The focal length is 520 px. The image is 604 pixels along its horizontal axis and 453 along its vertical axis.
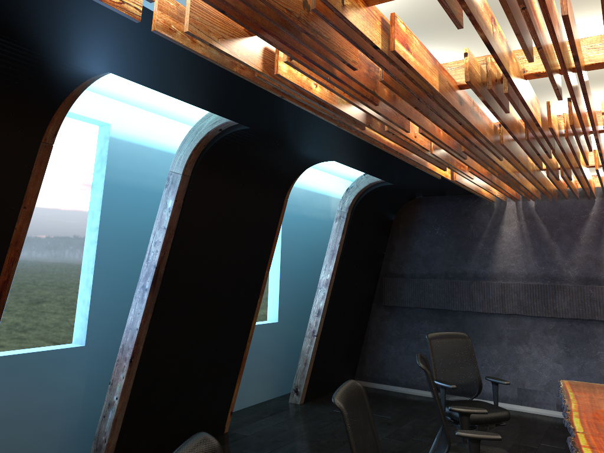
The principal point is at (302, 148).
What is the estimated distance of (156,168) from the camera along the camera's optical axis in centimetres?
600

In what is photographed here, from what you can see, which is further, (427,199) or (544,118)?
(427,199)

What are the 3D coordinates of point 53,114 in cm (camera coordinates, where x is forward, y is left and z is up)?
(352, 169, 24)

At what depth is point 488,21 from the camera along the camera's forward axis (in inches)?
96.4

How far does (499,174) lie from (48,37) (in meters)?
4.57

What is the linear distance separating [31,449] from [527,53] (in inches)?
198

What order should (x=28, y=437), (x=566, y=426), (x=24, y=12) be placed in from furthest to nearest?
(x=28, y=437) > (x=566, y=426) > (x=24, y=12)

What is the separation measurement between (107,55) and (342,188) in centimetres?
729

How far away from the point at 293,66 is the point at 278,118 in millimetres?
1435

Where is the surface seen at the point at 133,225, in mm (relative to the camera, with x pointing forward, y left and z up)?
(5636, 1841, -836)

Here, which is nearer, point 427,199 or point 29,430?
point 29,430

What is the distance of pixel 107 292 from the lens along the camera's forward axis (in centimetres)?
528

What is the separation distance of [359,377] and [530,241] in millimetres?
3524

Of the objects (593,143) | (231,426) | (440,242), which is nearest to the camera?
(231,426)

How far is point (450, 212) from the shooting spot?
8.28 meters

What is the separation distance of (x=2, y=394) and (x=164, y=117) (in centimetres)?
318

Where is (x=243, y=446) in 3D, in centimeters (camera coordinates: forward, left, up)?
(544, 61, -313)

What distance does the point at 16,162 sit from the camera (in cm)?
343

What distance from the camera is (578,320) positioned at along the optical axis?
707cm

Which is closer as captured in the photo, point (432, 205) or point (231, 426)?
point (231, 426)

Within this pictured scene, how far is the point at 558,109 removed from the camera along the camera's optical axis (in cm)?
543

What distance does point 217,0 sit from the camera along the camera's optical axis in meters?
2.17

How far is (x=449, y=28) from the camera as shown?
12.2ft
